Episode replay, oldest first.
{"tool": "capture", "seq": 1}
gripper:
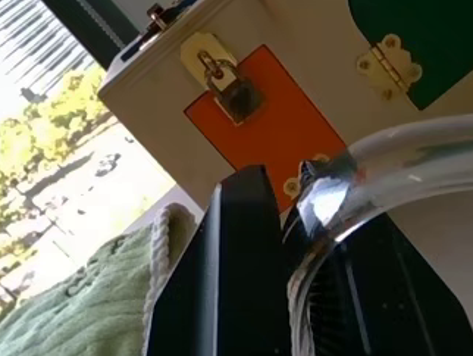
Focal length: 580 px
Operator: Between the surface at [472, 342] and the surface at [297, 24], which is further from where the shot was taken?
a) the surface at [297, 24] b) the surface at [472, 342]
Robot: a)
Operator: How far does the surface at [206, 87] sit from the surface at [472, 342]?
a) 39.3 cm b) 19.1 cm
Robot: b)
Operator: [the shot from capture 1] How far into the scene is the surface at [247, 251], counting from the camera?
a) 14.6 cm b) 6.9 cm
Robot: b)
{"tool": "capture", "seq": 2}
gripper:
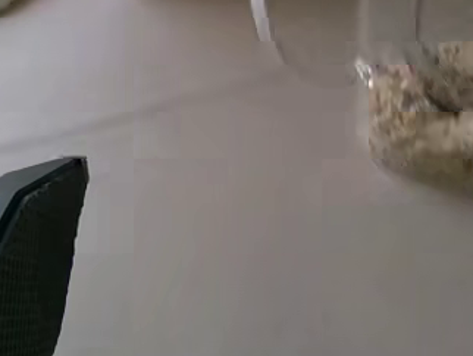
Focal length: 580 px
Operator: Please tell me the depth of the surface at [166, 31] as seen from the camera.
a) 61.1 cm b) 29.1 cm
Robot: b)
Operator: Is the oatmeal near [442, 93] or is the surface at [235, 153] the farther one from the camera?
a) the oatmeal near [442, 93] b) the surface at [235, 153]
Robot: b)
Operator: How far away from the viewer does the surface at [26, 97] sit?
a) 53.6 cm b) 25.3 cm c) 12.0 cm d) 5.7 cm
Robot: b)
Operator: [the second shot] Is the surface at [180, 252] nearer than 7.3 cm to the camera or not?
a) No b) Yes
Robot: a)
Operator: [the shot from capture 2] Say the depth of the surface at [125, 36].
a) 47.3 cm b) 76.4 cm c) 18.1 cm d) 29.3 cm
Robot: d)
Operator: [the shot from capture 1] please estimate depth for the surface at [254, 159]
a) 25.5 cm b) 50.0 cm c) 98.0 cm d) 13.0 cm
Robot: a)
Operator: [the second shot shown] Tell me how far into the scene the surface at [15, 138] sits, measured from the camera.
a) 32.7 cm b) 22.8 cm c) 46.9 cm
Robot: b)
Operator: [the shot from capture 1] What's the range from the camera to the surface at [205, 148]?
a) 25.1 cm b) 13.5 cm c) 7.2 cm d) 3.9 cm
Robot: a)
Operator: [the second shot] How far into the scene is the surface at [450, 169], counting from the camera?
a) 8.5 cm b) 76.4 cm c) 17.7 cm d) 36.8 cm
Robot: c)
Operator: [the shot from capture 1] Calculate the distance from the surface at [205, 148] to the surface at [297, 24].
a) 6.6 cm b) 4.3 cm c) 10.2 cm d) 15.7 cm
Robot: a)
